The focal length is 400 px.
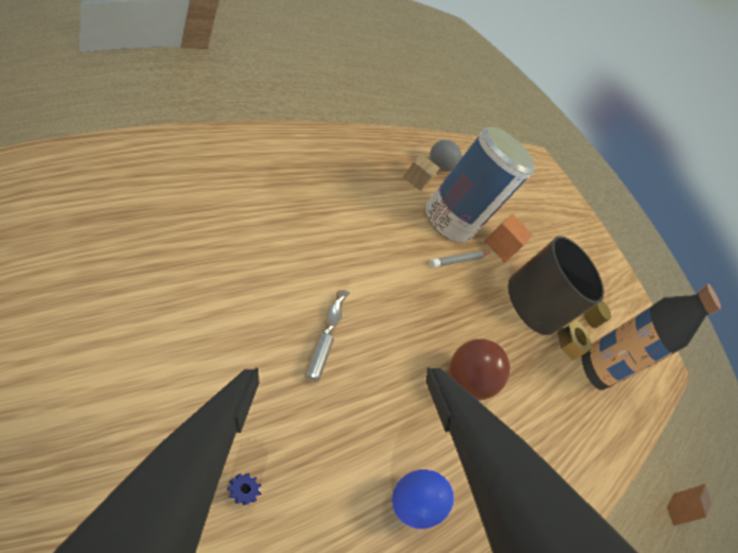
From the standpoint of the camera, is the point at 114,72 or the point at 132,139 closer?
the point at 132,139

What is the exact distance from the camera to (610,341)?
1.323ft

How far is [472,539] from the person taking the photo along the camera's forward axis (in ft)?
0.848

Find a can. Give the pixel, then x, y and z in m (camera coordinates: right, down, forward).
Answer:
[478,185], at (0.108, -0.090, 0.379)

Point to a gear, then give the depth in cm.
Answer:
(244,481), 20.7 cm

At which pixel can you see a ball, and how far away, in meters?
(480, 367), 0.297 meters

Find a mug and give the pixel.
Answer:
(550, 290)

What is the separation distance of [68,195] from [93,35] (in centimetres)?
200.2

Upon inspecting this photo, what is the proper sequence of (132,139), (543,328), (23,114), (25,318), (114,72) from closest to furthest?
(25,318)
(132,139)
(543,328)
(23,114)
(114,72)

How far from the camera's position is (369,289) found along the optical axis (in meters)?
0.352

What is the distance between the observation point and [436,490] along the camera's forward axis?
22.8 cm

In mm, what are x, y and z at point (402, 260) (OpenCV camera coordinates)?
(32, -16, 390)

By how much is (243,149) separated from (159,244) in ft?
0.489

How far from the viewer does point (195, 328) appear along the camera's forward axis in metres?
0.264

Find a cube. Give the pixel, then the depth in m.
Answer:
[420, 172], 0.455 m

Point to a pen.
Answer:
(457,259)

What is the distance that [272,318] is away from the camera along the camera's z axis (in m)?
0.295

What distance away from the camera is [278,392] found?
0.871 feet

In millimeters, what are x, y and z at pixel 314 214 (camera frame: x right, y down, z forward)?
(-52, -59, 374)

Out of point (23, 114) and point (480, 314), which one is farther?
point (23, 114)

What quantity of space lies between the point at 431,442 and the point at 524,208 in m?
0.407

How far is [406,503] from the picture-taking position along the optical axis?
0.742 ft

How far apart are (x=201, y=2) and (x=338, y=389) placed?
2.166 meters
